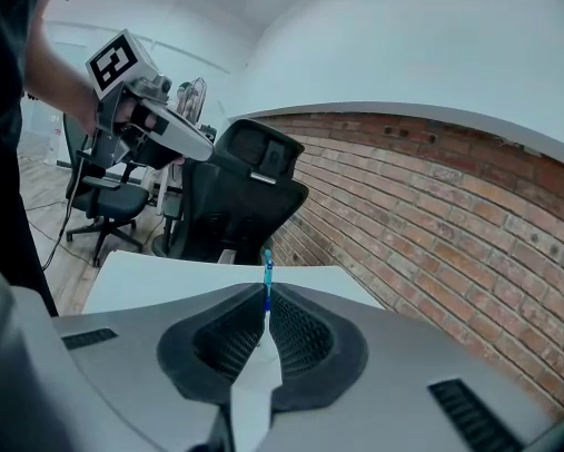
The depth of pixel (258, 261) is 96 cm.
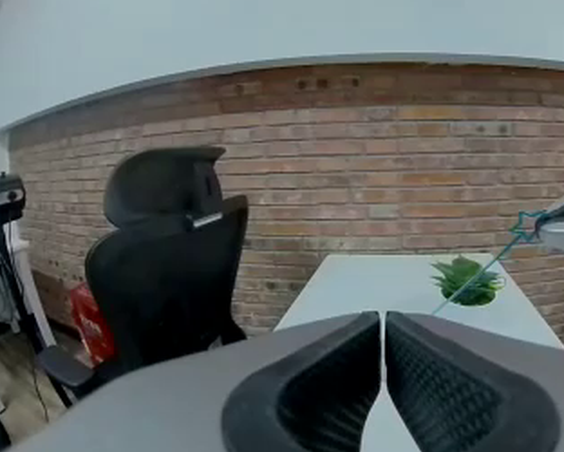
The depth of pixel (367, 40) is 69 cm.
